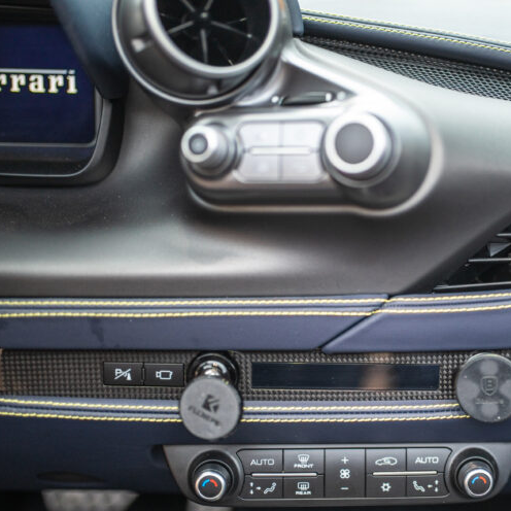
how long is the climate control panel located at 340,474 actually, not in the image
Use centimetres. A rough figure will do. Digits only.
23
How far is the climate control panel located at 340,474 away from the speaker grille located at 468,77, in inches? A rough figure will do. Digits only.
11
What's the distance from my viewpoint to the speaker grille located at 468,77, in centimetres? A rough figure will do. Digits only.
72
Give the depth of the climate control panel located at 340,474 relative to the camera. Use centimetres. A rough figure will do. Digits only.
73
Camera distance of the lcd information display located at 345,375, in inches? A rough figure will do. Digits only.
28
